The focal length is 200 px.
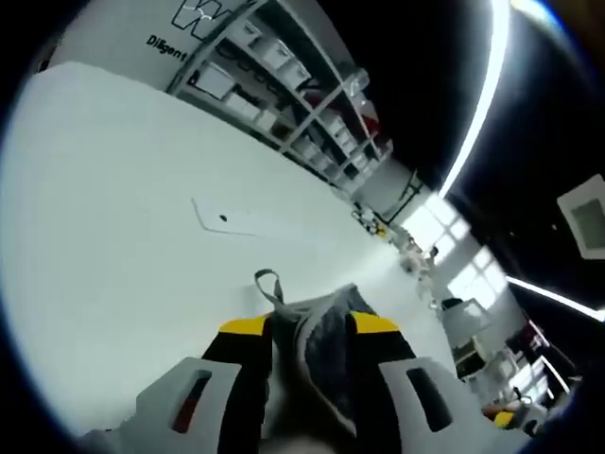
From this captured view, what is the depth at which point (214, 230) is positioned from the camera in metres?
0.19

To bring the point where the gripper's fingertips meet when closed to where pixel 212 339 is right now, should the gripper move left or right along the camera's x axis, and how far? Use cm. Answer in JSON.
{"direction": "left", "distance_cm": 5.8}

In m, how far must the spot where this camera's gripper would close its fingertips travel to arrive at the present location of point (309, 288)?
0.12

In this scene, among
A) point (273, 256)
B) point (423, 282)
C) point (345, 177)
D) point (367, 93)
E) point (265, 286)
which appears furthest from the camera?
point (345, 177)

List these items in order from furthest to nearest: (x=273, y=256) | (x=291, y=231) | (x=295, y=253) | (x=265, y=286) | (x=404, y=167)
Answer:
(x=404, y=167) → (x=291, y=231) → (x=295, y=253) → (x=273, y=256) → (x=265, y=286)

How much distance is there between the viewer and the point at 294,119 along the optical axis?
285.1cm

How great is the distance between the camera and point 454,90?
64.74 inches

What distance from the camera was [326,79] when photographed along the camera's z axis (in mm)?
2173

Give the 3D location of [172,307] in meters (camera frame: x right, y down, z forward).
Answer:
(-0.085, 0.052, 0.101)

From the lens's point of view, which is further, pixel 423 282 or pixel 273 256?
pixel 423 282

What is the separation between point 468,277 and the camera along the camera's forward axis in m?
4.34

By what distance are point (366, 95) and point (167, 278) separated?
434.5cm

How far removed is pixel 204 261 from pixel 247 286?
4.3 centimetres

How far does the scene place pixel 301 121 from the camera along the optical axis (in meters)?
2.95

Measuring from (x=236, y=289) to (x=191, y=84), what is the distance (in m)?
2.08

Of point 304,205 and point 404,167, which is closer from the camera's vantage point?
point 304,205

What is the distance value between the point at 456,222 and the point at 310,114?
5.07m

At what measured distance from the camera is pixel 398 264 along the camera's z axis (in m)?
1.02

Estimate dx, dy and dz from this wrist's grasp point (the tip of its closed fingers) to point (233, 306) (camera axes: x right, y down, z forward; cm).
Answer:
(-5.3, 1.1, 1.5)

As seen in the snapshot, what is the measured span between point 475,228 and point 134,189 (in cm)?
660.5

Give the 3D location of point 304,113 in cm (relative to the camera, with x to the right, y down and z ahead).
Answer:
(-1.5, -176.7, 283.3)

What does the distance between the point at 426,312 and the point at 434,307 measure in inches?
7.69

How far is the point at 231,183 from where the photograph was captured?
30.3 centimetres

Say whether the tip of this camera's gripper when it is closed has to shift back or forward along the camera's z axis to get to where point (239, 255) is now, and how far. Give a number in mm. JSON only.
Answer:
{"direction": "forward", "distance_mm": 69}

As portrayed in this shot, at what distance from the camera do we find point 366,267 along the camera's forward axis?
0.50 metres

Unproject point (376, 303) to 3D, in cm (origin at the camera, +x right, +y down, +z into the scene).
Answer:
(13.7, 14.8, 35.4)
